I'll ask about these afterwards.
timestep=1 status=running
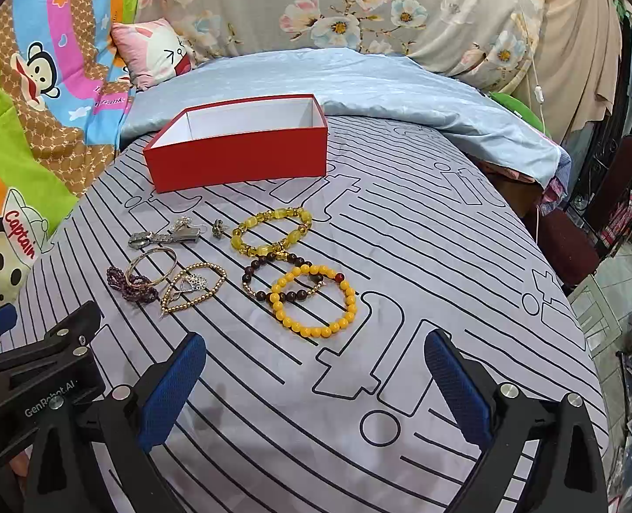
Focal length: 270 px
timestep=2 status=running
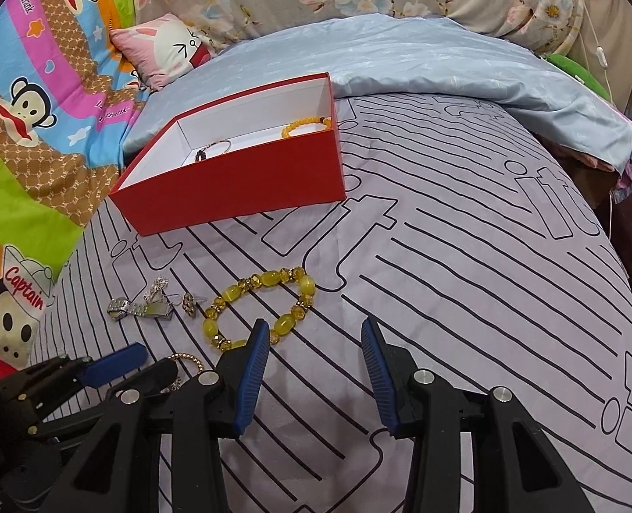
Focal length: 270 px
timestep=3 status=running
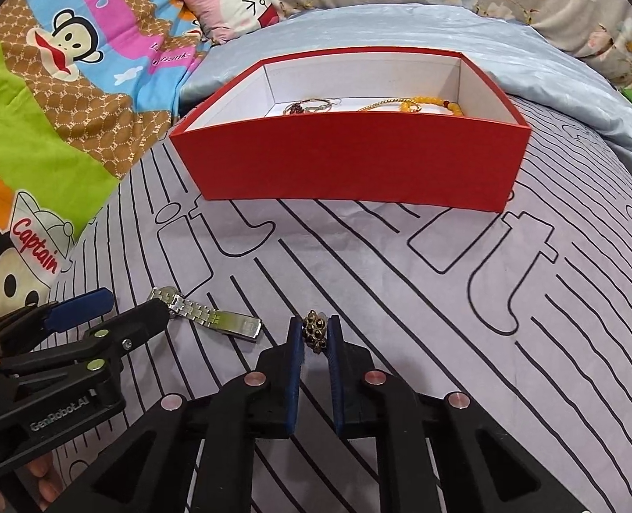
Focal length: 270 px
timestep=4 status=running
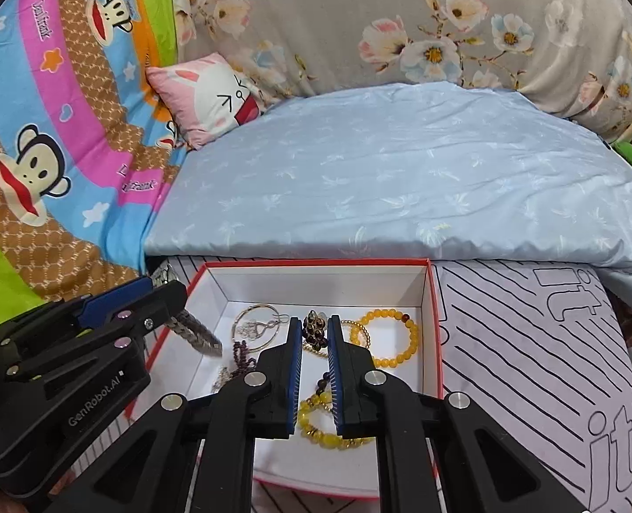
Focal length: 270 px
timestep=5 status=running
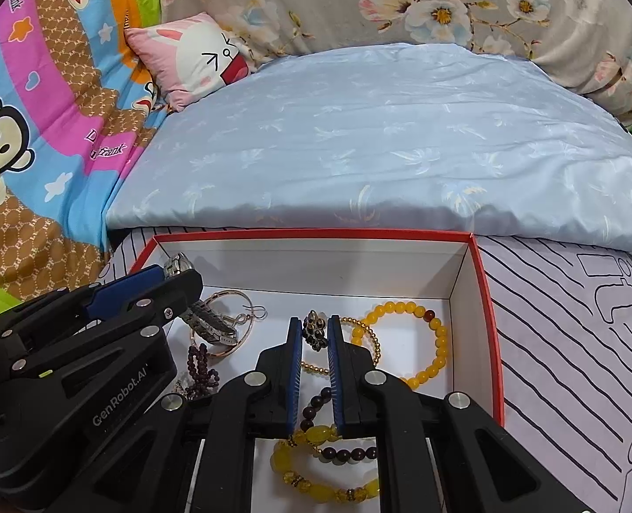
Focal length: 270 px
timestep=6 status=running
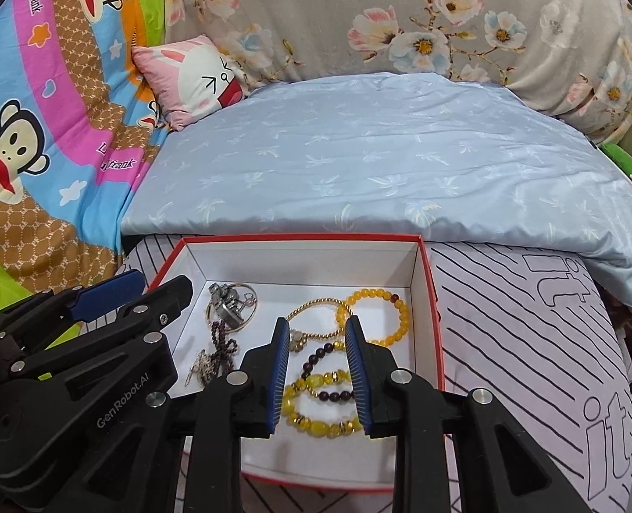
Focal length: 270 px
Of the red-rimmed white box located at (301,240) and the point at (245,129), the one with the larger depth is the point at (245,129).
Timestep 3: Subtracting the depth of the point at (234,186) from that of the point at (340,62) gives 55 millimetres.
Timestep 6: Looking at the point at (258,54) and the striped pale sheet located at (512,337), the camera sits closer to the striped pale sheet located at (512,337).
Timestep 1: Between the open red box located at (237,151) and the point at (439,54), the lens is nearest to the open red box located at (237,151).
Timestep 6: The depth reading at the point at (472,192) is 296 millimetres.
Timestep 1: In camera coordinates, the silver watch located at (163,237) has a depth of 256 millimetres.
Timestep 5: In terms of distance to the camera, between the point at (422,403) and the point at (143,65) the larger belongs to the point at (143,65).
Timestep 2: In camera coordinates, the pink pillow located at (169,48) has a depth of 655 millimetres.
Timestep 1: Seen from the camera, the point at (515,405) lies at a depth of 55 millimetres.
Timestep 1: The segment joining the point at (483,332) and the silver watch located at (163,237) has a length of 317 millimetres.
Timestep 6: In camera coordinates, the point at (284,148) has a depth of 440 millimetres.
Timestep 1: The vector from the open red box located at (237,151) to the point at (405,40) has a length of 1187 millimetres.
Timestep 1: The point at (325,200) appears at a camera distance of 297 millimetres.
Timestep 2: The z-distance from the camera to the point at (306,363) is 151 millimetres.
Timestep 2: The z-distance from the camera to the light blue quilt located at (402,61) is 374 millimetres.
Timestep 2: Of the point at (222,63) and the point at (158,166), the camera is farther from the point at (222,63).
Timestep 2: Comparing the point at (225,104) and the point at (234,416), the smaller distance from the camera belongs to the point at (234,416).
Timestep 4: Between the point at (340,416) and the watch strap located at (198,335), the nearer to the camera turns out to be the point at (340,416).
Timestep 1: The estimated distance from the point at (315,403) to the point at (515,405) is 127 millimetres.
